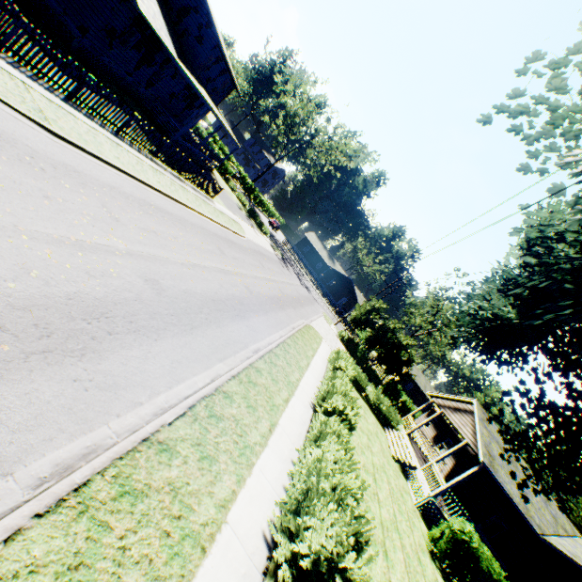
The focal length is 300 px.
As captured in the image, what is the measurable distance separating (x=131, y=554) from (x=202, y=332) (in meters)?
5.72

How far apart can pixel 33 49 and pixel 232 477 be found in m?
14.4

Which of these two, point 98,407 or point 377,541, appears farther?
point 377,541

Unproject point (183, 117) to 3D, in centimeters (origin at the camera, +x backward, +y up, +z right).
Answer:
(-3228, 1854, -1143)

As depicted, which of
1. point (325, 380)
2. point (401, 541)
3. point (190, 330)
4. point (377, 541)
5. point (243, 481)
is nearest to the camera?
point (243, 481)

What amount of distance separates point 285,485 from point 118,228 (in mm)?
8315

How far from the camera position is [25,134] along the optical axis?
778cm

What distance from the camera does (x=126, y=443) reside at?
15.0 feet

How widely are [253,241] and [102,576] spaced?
26.5 metres

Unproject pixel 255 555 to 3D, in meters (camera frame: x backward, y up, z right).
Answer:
(-5.26, -4.64, -0.63)

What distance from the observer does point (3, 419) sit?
11.8 ft

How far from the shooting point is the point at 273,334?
1494cm

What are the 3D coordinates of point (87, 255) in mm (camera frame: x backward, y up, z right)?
(-6806, 801, -4566)

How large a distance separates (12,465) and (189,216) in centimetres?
1382

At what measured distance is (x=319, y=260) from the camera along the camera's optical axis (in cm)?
7130

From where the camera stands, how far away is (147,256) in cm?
911

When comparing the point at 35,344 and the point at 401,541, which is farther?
the point at 401,541

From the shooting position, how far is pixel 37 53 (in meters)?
10.2

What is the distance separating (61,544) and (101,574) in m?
0.56

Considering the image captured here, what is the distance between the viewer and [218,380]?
7851mm

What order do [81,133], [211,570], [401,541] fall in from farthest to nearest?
[401,541] > [81,133] > [211,570]

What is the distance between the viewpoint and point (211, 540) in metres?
4.72

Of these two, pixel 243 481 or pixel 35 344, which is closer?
pixel 35 344
